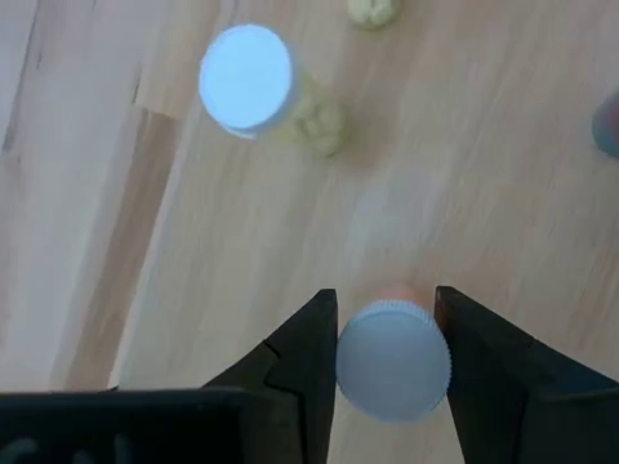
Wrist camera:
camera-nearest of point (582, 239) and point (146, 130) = Point (582, 239).
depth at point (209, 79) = 11.2 centimetres.
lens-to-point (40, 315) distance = 28.9 centimetres.
